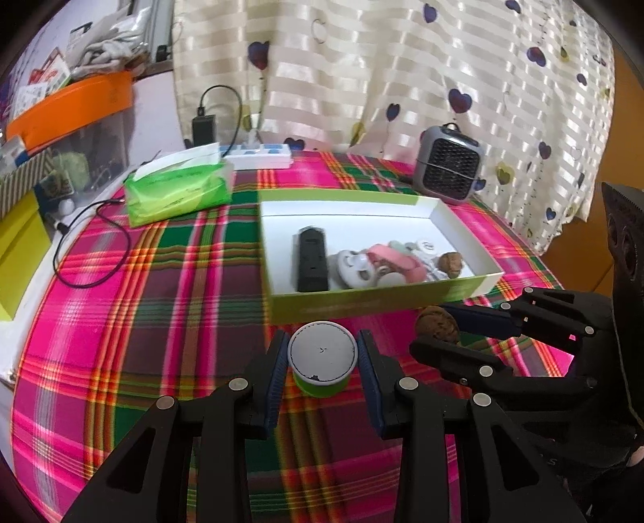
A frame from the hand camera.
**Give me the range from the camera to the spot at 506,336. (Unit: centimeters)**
Looks like 12 cm.

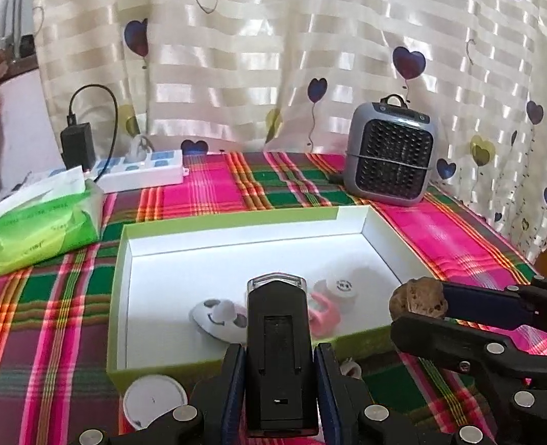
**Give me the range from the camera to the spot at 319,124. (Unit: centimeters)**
Looks like 54 cm.

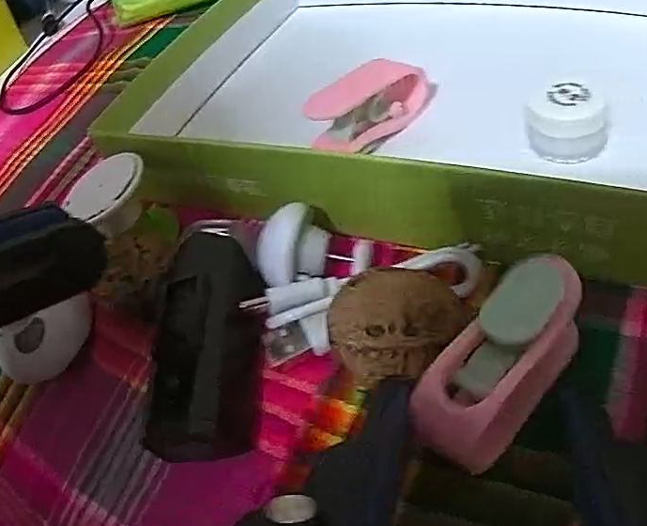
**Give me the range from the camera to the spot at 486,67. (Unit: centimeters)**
Looks like 21 cm.

